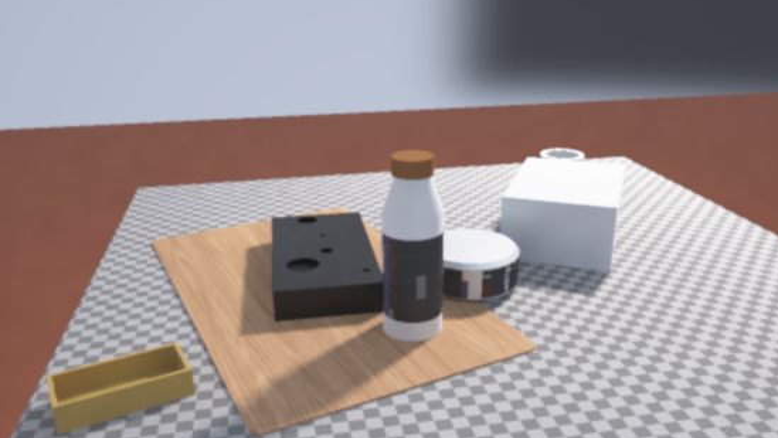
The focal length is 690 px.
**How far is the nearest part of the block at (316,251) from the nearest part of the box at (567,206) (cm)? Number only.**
12.2

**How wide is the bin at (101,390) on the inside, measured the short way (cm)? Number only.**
3.5

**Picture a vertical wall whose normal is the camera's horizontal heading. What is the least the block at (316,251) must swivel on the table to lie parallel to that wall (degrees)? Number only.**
81

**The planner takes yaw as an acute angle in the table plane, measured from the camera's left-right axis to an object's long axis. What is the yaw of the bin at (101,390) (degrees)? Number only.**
29

